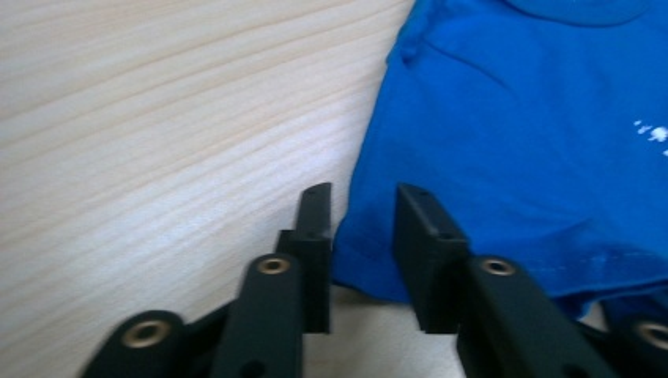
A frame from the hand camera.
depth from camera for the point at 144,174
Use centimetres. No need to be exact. 12
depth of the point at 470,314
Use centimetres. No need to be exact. 7
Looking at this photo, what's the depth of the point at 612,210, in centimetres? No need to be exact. 13
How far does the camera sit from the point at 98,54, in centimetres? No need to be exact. 14
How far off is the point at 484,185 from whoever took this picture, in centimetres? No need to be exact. 13
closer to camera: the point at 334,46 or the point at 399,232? point at 399,232
